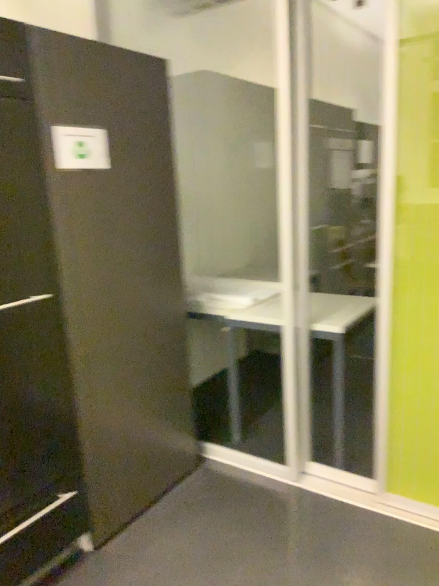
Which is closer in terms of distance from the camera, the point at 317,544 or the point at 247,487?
the point at 317,544

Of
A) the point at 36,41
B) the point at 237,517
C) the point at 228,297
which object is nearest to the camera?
the point at 36,41

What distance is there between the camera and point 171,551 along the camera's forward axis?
188cm

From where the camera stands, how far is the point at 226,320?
8.21 feet

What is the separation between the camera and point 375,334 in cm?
211

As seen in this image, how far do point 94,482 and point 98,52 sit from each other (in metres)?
1.57

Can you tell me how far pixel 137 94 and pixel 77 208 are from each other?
0.61 meters

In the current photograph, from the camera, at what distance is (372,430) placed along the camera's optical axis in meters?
2.11

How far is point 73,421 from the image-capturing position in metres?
1.79

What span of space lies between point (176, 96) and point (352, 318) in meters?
1.82

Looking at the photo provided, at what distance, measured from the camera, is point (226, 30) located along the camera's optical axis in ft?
9.96

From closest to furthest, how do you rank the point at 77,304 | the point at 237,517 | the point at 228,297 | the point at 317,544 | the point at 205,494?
the point at 77,304 → the point at 317,544 → the point at 237,517 → the point at 205,494 → the point at 228,297

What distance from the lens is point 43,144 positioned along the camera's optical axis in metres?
1.57

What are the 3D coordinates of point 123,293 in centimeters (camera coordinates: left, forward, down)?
(37, 193, 3)

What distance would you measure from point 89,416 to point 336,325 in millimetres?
1129

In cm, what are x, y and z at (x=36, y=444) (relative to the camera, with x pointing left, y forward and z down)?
(63, 171, 55)

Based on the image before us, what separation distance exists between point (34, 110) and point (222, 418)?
1.98m

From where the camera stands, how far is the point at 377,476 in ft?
6.91

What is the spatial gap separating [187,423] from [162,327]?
0.59m

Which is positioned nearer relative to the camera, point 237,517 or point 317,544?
point 317,544

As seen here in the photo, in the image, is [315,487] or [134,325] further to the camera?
[315,487]

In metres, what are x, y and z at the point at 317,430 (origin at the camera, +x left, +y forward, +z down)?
(-0.52, 2.58, 0.76)

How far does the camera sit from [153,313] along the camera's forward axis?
6.97ft
